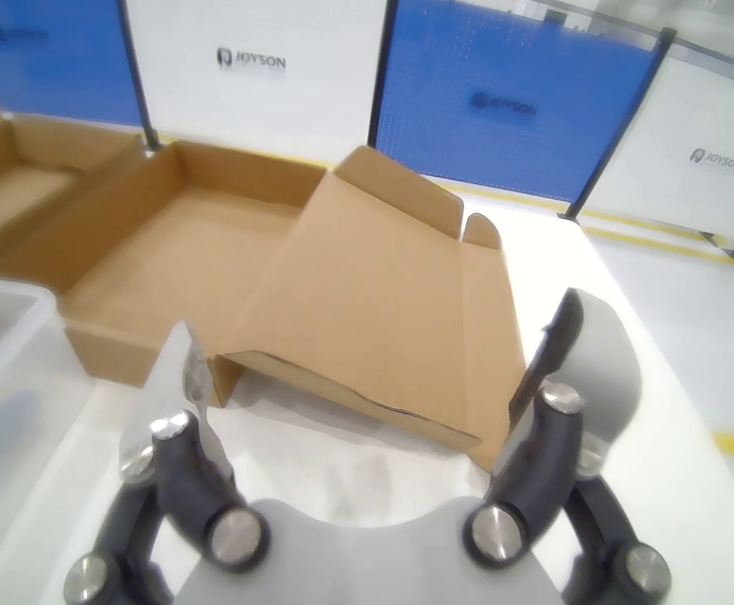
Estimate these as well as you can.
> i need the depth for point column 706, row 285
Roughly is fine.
Point column 706, row 285 sits about 2.2 meters away.
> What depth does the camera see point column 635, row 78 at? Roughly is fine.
That's 1.9 meters.
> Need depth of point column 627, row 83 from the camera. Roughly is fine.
It's about 1.9 meters away.
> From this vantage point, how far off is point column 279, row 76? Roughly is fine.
2.0 meters.
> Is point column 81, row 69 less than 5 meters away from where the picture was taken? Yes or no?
yes
